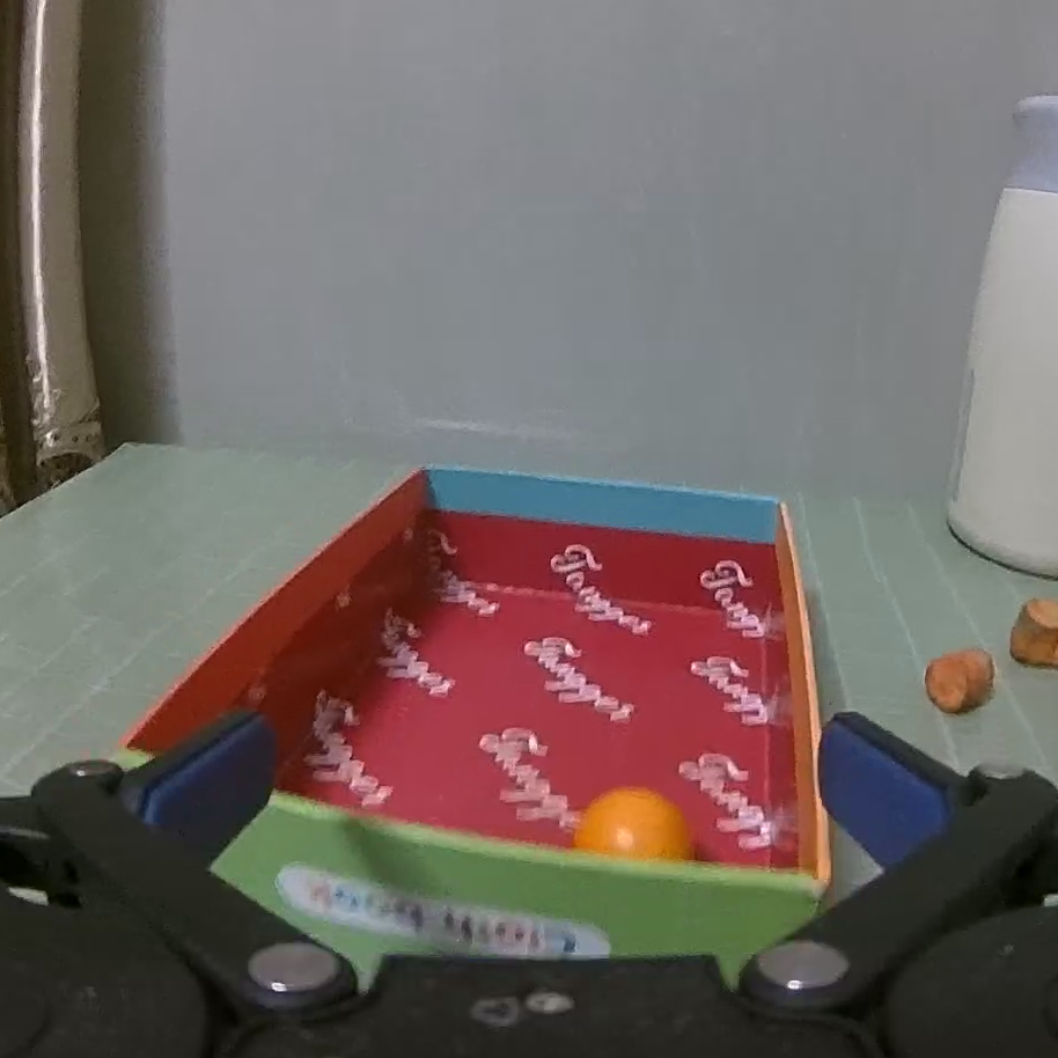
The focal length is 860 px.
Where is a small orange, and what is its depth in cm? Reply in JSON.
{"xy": [632, 824], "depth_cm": 21.0}
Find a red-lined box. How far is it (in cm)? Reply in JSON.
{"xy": [455, 888], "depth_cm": 16.9}
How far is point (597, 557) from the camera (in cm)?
39.3
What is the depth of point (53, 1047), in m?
0.044
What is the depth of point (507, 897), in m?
0.167
